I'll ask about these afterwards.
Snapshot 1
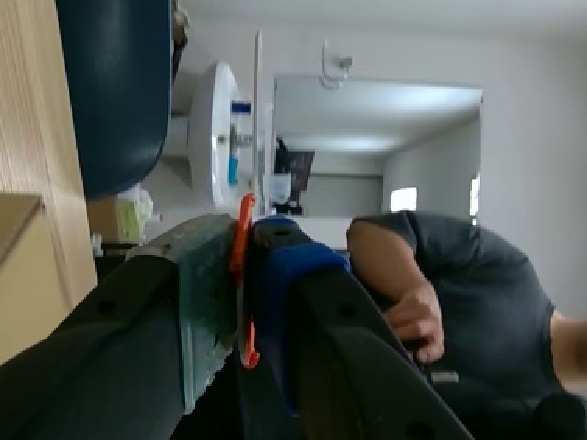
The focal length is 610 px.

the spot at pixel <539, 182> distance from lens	2.8 meters
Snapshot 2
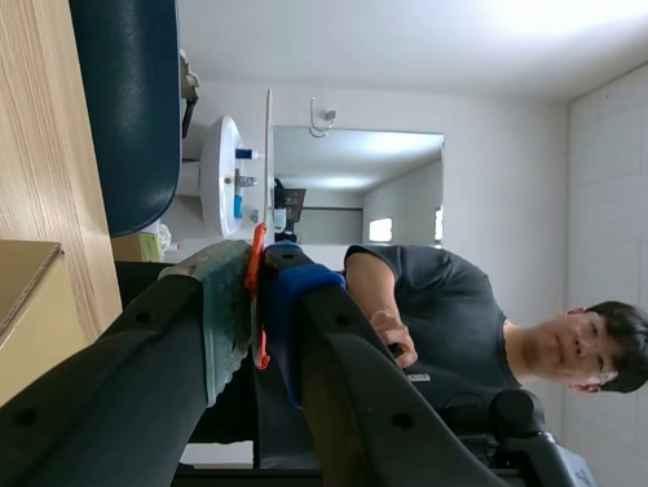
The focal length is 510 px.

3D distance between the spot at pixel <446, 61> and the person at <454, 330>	1.7 meters
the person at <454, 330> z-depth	1.2 meters
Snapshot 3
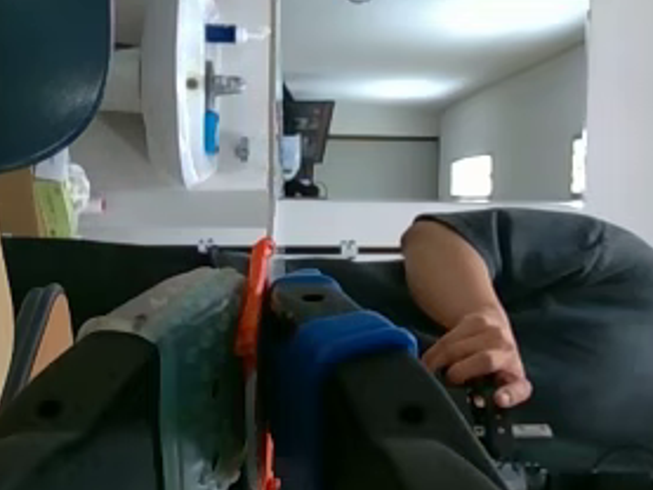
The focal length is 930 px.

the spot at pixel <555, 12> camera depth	2.8 meters
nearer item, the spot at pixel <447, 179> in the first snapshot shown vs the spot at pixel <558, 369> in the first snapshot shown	The spot at pixel <558, 369> in the first snapshot shown
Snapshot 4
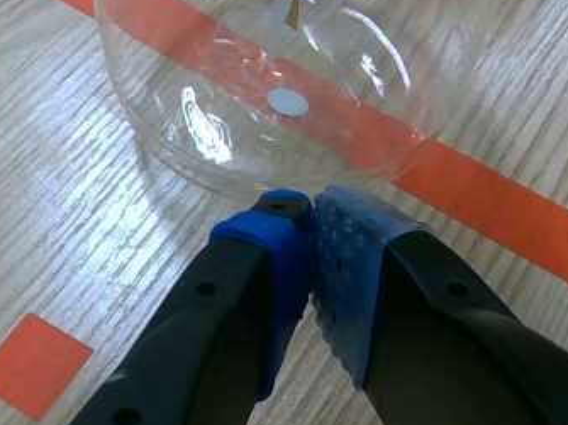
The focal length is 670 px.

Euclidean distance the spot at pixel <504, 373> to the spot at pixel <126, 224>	0.1 meters
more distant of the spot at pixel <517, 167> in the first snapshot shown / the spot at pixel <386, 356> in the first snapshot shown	The spot at pixel <517, 167> in the first snapshot shown
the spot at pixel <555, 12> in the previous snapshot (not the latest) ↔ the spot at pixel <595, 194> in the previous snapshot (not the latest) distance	0.6 meters
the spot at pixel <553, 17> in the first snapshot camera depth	2.5 meters
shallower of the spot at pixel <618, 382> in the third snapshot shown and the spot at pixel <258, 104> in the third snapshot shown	The spot at pixel <618, 382> in the third snapshot shown
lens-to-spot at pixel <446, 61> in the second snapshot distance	2.4 meters
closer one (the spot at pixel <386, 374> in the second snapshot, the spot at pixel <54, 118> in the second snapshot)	The spot at pixel <386, 374> in the second snapshot
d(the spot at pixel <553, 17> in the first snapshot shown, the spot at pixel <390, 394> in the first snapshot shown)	2.8 meters
